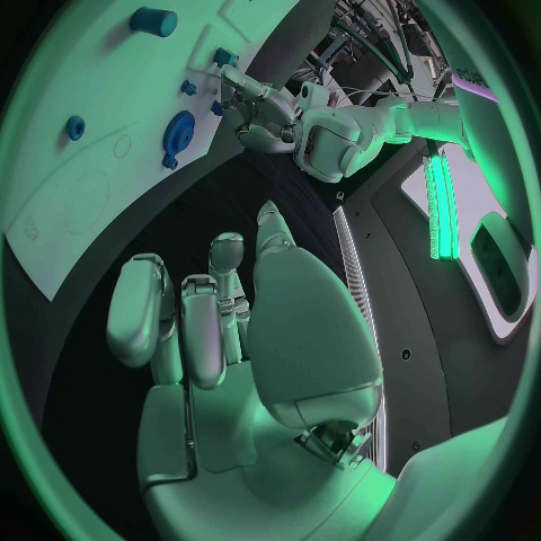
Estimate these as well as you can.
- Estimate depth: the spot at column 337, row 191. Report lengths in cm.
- approx. 272.0 cm
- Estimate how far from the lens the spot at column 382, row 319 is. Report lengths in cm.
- approx. 121.8 cm
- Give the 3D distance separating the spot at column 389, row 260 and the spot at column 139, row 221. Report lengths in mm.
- approx. 2083 mm
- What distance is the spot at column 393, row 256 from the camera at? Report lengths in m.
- approx. 1.409 m
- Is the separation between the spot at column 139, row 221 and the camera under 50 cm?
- yes
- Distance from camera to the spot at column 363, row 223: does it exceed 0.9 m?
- yes
